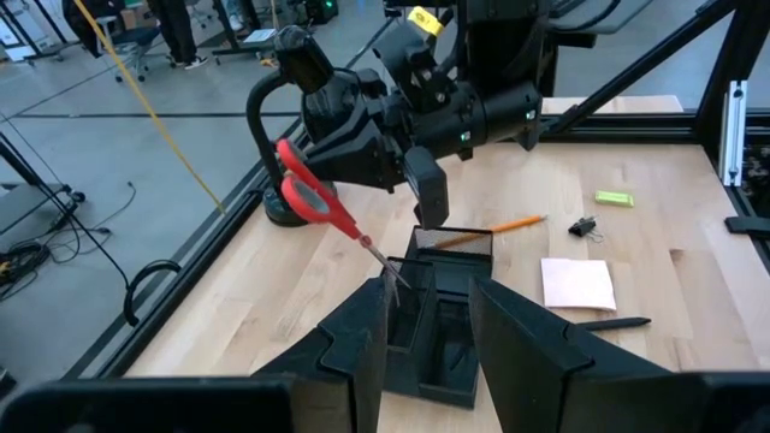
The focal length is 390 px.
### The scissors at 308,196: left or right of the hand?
Left

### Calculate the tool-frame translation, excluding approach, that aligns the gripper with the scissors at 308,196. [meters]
Left by 0.071 meters, down by 0.029 meters

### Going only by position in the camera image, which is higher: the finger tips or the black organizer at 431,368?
The finger tips

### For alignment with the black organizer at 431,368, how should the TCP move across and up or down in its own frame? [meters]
Right by 0.035 meters, down by 0.233 meters

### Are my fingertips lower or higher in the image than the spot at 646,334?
Higher

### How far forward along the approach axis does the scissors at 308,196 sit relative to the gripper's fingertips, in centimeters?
18.9 centimeters

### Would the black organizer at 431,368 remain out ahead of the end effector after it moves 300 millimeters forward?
No

